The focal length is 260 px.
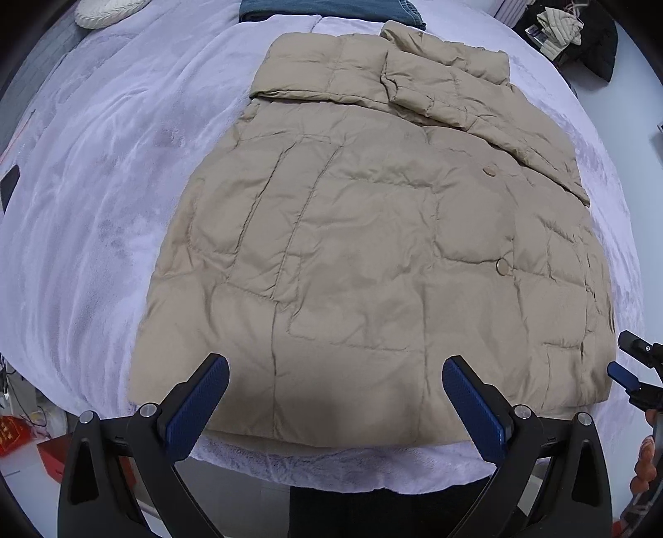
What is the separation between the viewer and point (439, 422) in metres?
0.161

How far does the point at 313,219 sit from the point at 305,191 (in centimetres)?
2.6

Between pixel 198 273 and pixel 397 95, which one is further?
pixel 397 95

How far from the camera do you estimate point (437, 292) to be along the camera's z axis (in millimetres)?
187

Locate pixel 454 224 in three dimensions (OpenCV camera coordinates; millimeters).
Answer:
(104, -48, 196)

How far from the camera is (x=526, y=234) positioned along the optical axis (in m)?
0.204

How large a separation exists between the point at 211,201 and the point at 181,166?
9.4 cm

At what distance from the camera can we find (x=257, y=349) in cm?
17.2

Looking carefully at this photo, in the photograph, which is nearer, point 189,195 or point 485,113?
point 189,195

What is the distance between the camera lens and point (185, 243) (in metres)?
0.185

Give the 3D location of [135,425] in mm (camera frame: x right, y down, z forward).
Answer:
(-62, 45, 52)

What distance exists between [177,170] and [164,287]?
0.459 feet

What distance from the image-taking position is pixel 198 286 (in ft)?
0.575

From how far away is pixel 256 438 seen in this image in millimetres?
151

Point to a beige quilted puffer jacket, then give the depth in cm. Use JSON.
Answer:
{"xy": [364, 231], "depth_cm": 18.9}

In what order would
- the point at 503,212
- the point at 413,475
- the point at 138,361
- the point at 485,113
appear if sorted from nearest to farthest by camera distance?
1. the point at 138,361
2. the point at 413,475
3. the point at 503,212
4. the point at 485,113

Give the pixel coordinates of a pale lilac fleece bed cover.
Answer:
[104, 198]

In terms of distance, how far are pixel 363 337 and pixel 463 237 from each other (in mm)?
119

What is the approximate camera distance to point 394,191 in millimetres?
197
